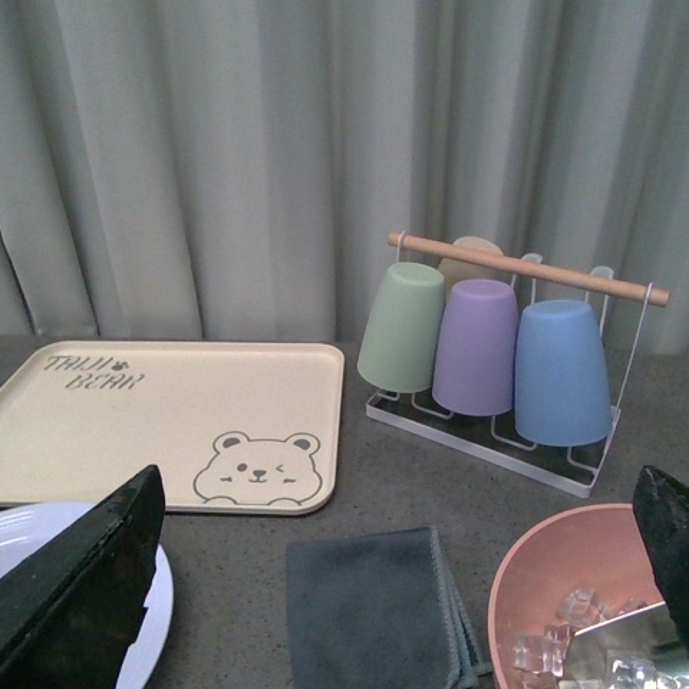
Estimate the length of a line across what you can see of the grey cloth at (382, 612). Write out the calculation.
Real size ≈ 12.0 cm
Edges: (289, 620), (462, 606)
Size in the image = √((462 − 289)² + (620 − 606)²) = 174 px
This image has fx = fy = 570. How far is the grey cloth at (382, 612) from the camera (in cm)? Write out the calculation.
Distance from the camera = focal length × real size ÷ size in the image = 570 × 12.0 ÷ 174 = 39.3 cm
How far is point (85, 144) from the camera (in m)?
0.606
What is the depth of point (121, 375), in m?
0.676
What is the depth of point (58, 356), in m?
0.713
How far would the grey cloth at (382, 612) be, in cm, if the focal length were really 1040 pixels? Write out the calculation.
Distance from the camera = focal length × real size ÷ size in the image = 1040 × 12.0 ÷ 174 = 71.7 cm
